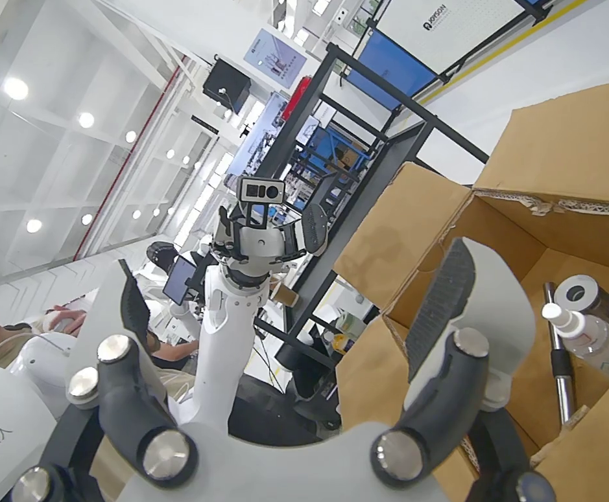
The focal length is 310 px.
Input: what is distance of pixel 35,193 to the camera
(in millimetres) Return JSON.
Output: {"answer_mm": 4239}
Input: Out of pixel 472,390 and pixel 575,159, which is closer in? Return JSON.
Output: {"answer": "pixel 472,390"}
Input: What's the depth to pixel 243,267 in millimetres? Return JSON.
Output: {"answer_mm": 404}
